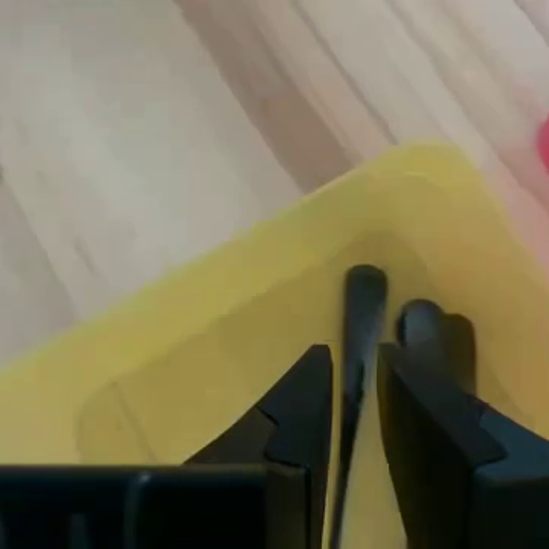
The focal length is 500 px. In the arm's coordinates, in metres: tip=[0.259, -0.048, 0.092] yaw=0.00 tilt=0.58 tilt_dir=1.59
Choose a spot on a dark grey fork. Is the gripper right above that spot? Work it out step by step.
Dark grey fork: at (360, 311)
Where the gripper would land: (339, 373)
Offset right in the image ≈ 0.009 m
Offset up in the image ≈ 0.026 m
Image right, in the arm's axes = (cos(yaw), sin(yaw)) = (cos(0.00), sin(0.00)) = (1.000, 0.000)
Image up, in the arm's axes = (-sin(yaw), cos(yaw)) = (0.000, 1.000)
Move = offset right × image right + offset up × image up = 0.009 × (1.000, 0.000) + 0.026 × (0.000, 1.000) = (0.009, 0.026) m
New position = tip + move = (0.259, -0.048) + (0.009, 0.026) = (0.268, -0.022) m
Distance to move = √(0.009² + 0.026²) = 0.028 m
Lined up (within 0.02 m)? 0.028 ≥ 0.02, so no
